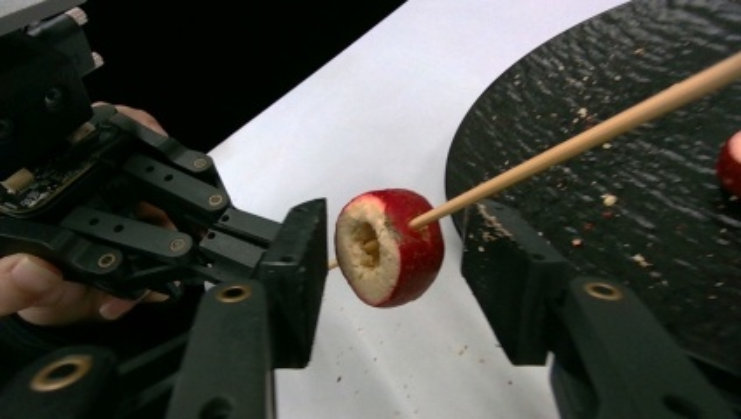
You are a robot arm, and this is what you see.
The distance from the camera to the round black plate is thirteen centimetres.
